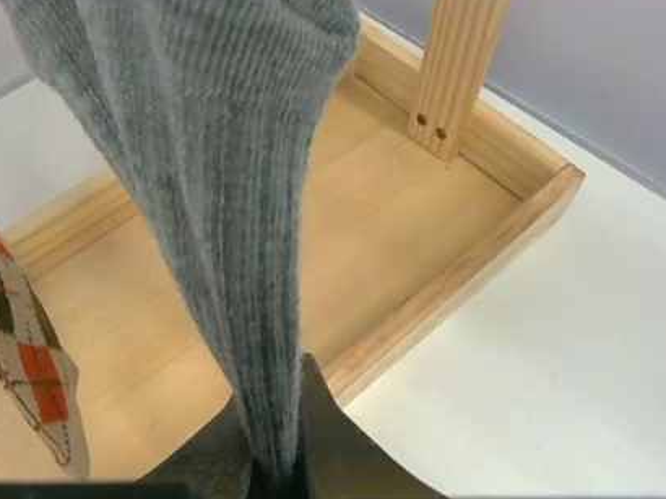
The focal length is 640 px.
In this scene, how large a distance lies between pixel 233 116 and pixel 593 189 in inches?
20.62

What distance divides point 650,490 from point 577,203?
0.228m

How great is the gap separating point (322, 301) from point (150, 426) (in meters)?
0.148

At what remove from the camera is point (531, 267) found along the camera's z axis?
1.627ft

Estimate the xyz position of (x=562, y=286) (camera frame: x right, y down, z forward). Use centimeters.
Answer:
(17.1, 2.9, 48.8)

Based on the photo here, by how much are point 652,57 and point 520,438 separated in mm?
336

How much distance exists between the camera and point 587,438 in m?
0.421

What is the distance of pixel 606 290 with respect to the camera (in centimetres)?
48.8

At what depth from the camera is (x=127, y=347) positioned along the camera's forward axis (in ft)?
1.413

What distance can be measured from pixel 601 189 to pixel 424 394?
24.4 cm

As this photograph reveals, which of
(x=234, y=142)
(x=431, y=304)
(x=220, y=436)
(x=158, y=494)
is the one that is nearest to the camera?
(x=158, y=494)

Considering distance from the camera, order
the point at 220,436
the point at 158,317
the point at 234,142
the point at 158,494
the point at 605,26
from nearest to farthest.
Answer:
1. the point at 158,494
2. the point at 234,142
3. the point at 220,436
4. the point at 158,317
5. the point at 605,26

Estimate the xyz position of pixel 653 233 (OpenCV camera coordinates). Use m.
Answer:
(0.252, -0.012, 0.521)

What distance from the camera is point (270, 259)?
0.078 meters

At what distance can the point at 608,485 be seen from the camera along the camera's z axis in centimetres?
40.3

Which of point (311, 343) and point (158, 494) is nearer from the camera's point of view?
point (158, 494)

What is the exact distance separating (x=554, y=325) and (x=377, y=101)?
249 millimetres

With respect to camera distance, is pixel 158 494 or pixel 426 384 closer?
pixel 158 494

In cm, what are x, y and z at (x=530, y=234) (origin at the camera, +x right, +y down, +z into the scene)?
(14.3, -1.0, 47.7)

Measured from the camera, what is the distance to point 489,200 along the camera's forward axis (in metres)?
0.524

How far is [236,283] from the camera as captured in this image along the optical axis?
0.255 ft

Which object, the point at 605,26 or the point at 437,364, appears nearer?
the point at 437,364

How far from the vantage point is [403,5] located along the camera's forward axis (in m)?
0.690
